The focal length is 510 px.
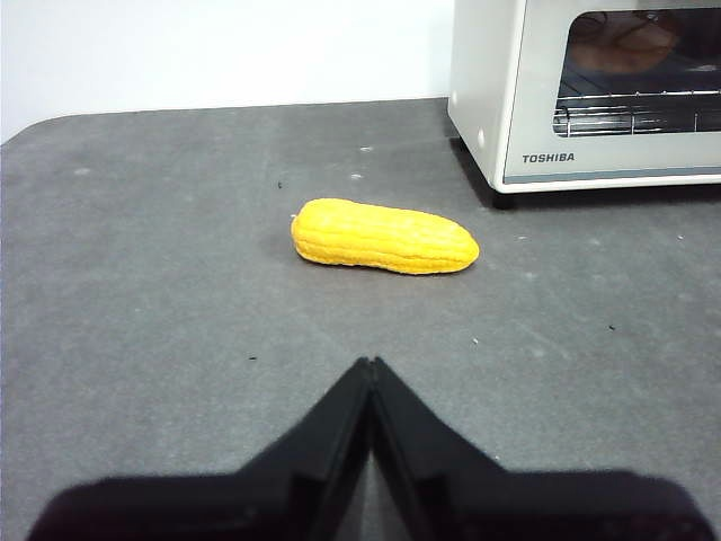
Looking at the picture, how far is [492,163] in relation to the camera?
412 mm

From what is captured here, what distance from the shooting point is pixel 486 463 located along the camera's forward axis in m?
0.08

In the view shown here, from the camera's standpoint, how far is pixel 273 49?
0.69 meters

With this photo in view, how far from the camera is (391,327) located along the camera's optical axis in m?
0.32

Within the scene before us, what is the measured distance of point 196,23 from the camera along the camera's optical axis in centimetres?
65.8

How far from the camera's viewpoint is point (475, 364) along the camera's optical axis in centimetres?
29.0

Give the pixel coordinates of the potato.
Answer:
(630, 42)

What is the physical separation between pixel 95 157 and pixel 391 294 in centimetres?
41.6

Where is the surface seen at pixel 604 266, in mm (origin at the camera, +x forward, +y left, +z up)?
(367, -168, 3)

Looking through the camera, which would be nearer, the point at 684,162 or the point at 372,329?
the point at 372,329

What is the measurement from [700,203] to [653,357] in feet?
0.73

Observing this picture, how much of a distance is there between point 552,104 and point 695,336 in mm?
185

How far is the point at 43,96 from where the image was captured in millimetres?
684

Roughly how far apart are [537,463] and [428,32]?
2.011 feet

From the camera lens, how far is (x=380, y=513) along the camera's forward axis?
0.723 feet

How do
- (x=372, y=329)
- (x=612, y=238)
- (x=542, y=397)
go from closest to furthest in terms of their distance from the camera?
(x=542, y=397) < (x=372, y=329) < (x=612, y=238)

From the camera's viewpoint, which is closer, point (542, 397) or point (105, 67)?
point (542, 397)

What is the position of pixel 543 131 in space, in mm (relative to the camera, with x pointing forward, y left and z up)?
(387, -131, 106)
